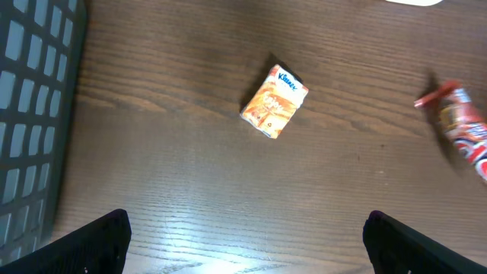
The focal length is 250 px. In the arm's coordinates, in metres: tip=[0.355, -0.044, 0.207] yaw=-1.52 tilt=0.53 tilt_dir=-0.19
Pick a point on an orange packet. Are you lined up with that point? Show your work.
Orange packet: pixel (275, 103)
Going straight down, the gripper lands at: (221, 173)
Gap right in the image ≈ 0.059 m
Gap up in the image ≈ 0.084 m
Image right, in the arm's axes = (cos(yaw), sin(yaw)) = (cos(-1.52), sin(-1.52)) = (0.051, -0.999)
Image up, in the arm's axes = (-sin(yaw), cos(yaw)) = (0.999, 0.051)
Move = gap right · image right + gap up · image up = 0.059 · (0.051, -0.999) + 0.084 · (0.999, 0.051) = (0.087, -0.055) m
New position = tip + move = (0.355, -0.044) + (0.087, -0.055) = (0.442, -0.099) m
Distance to move = √(0.087² + (-0.055)²) = 0.103 m
Lined up (within 0.02 m)? 0.103 ≥ 0.02, so no
